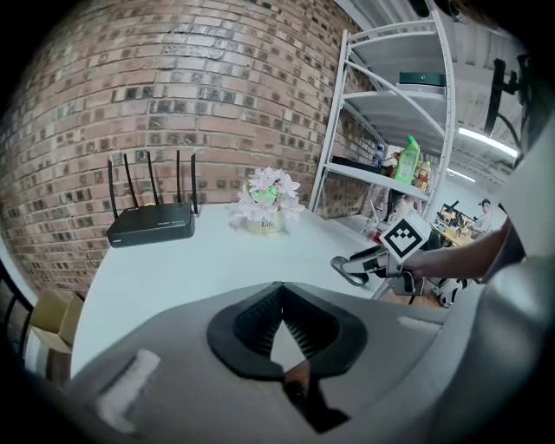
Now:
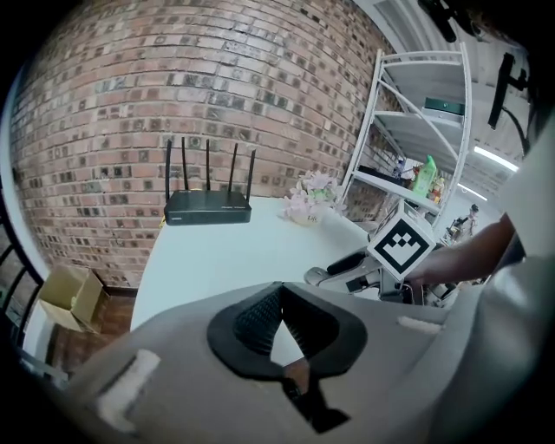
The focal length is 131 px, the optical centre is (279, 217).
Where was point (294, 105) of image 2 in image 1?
[244, 98]
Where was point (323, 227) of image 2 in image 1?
[285, 232]
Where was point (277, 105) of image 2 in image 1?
[224, 101]
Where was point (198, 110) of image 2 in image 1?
[140, 122]
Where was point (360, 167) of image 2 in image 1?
[333, 159]
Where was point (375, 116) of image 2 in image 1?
[345, 100]
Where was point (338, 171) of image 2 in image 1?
[309, 165]
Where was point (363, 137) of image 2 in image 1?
[333, 124]
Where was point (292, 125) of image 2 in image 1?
[245, 120]
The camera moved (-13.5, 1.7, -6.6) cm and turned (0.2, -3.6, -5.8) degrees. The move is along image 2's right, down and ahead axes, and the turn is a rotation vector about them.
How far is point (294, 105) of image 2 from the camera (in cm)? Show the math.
Match in image 1: (244, 98)
Lens distortion: too large to triangulate
Estimated depth ≈ 49.5 cm
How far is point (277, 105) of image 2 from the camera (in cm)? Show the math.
Match in image 1: (224, 101)
Lens distortion: too large to triangulate
Estimated depth ≈ 47.1 cm
